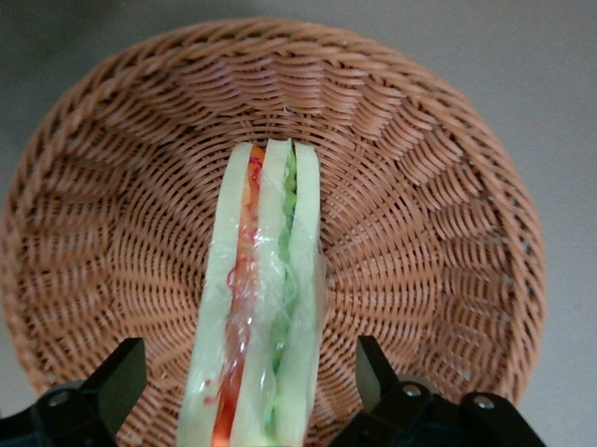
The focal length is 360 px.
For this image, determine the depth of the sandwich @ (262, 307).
0.144 m

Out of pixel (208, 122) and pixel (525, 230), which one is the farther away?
Pixel (208, 122)

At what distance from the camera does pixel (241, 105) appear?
0.207 m

